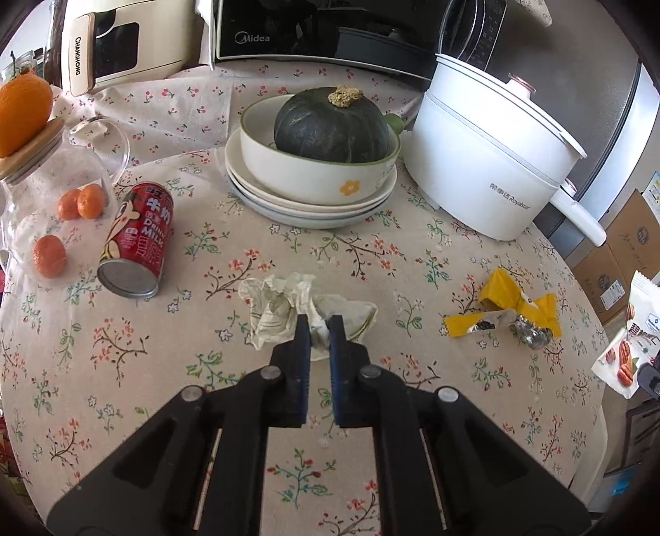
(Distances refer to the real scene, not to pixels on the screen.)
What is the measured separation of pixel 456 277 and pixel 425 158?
0.145 m

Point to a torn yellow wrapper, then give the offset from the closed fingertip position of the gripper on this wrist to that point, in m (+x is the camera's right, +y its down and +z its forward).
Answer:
(507, 305), offset (0.165, 0.005, 0.044)

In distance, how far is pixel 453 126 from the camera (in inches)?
8.39

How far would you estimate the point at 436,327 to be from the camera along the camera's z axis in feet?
0.621

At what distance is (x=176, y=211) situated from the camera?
0.217 metres

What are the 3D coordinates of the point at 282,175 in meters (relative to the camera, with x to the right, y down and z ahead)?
(-0.028, -0.063, 0.183)

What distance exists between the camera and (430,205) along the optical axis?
29.1 centimetres

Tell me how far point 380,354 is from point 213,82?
0.349 m

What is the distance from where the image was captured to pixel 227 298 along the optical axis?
0.585 ft

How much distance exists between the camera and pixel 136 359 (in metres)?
0.133

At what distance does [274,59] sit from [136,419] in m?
0.393

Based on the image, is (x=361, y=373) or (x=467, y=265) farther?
(x=467, y=265)

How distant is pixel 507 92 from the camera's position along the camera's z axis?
5.69 inches

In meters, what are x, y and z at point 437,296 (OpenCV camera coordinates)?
(0.106, 0.033, 0.209)

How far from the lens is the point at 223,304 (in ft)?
0.572

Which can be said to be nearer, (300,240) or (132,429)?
(132,429)

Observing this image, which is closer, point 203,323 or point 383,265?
point 203,323

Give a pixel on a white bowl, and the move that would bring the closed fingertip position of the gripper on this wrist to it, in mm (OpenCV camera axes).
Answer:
(313, 177), offset (-4, -95, 49)

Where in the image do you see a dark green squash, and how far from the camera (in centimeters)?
[330, 124], 16.8 centimeters

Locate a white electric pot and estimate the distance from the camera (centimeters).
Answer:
[486,165], 20.4 centimeters

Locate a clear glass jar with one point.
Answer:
(62, 185)

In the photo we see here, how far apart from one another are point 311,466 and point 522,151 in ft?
1.027

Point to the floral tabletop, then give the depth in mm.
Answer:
(161, 374), 132 mm
